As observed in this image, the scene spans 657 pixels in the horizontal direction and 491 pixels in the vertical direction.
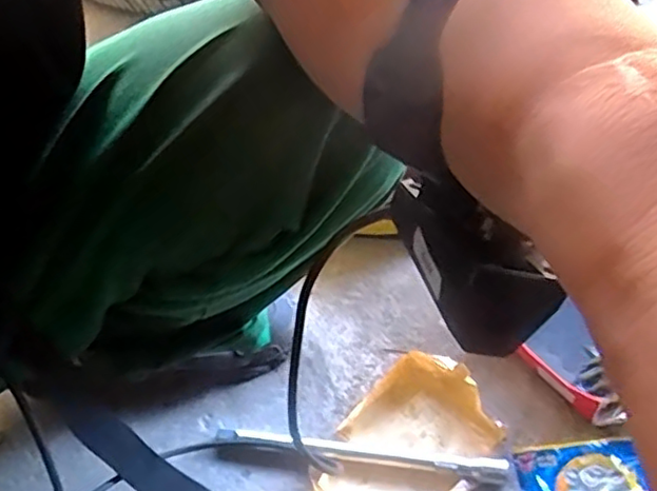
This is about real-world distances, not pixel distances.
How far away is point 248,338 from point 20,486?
262mm

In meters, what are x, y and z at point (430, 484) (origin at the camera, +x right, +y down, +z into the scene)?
(0.085, 0.199, 0.543)

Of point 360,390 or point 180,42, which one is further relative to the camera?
point 360,390

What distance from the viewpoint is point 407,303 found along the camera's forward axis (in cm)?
65.9

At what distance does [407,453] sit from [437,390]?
0.210 ft

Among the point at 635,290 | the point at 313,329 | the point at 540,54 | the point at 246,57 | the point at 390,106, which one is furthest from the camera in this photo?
the point at 313,329

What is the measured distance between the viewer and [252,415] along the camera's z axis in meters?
0.596

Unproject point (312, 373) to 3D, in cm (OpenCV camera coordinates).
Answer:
(-1.5, 12.2, 62.1)

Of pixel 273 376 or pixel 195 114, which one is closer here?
pixel 195 114

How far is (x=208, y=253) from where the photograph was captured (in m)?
0.337

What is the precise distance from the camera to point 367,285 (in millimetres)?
670

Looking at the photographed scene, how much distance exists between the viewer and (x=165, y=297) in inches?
14.96

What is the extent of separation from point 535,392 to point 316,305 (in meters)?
0.224

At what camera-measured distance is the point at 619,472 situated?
54.3 centimetres

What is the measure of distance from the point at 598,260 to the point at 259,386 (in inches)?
21.23

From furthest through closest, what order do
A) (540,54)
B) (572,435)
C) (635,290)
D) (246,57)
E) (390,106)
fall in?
(572,435) > (246,57) > (390,106) > (540,54) > (635,290)

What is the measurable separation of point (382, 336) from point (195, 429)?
7.67 inches

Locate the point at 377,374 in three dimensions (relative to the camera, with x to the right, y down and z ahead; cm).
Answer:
(4.5, 12.1, 61.2)

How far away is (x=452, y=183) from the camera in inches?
7.00

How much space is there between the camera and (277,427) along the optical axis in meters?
0.584

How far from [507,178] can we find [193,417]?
0.520 meters

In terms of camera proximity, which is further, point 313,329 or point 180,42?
point 313,329

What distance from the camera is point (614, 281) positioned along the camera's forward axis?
0.096 m
